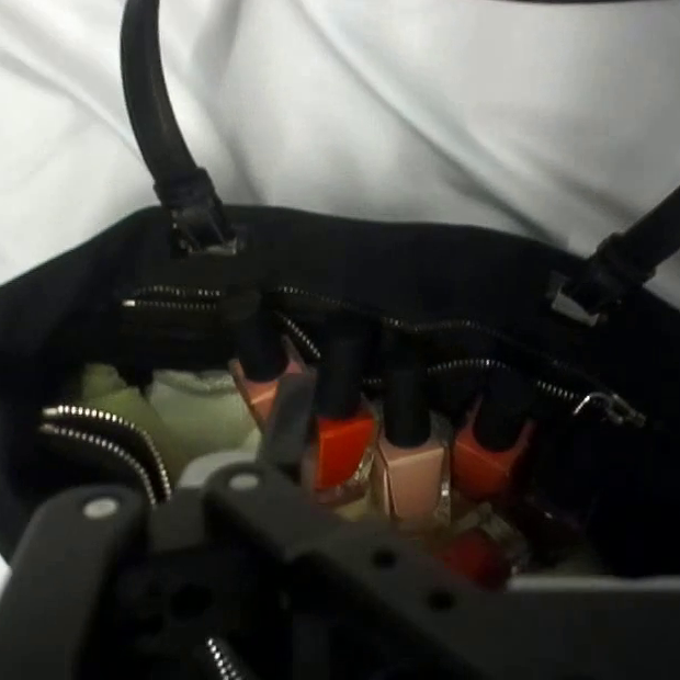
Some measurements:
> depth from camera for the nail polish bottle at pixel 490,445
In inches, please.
Depth: 12.1 in.
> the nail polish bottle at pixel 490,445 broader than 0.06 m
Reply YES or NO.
NO
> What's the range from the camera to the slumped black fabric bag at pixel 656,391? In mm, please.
The slumped black fabric bag at pixel 656,391 sits about 279 mm away.
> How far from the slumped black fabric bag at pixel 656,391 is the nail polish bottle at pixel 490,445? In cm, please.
I get 6.5 cm.
